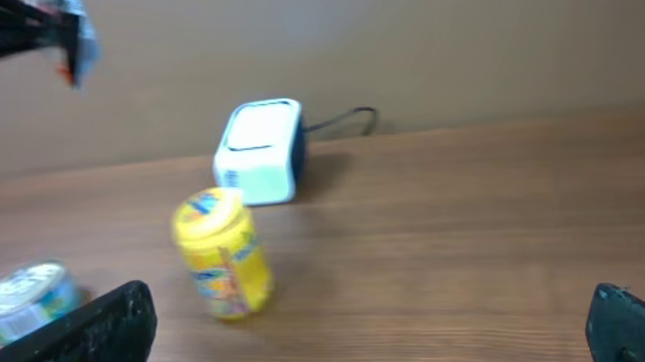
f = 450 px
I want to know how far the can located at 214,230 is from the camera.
12.9 inches
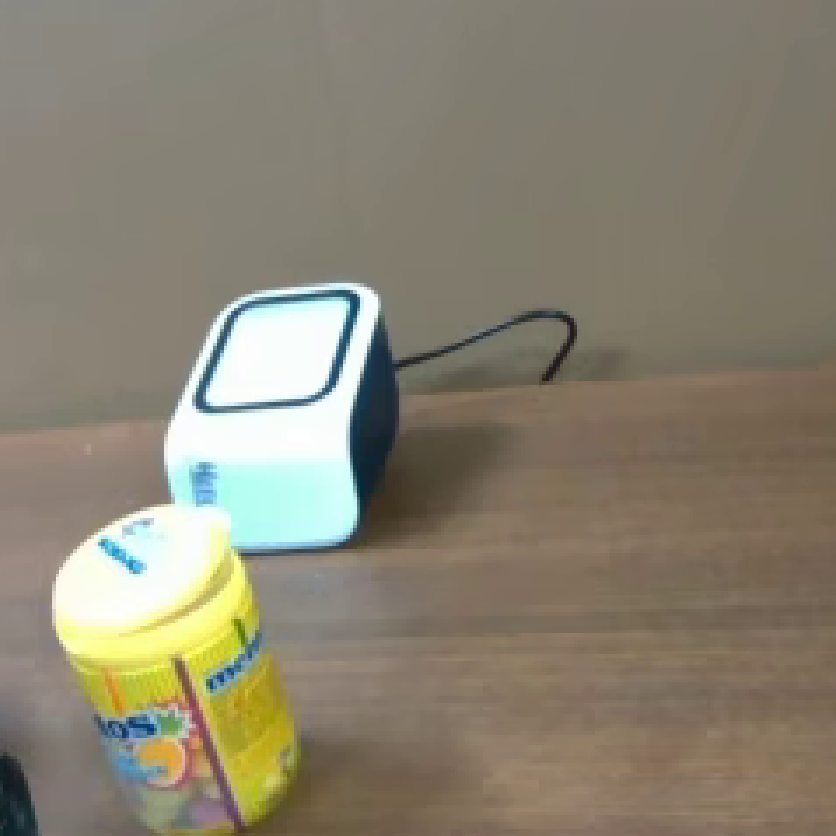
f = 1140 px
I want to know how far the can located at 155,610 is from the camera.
12.8 inches
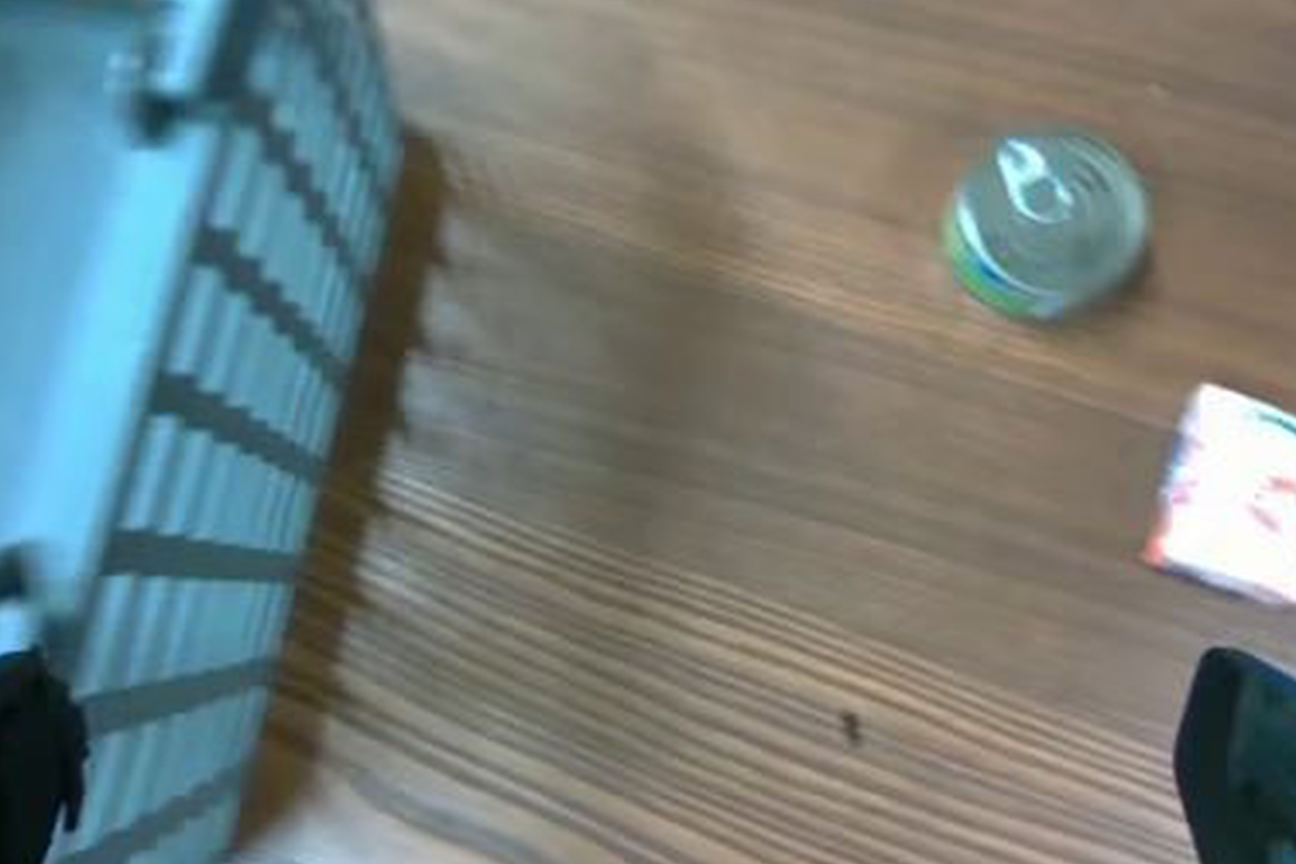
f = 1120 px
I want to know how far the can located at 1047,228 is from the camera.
17.8 inches
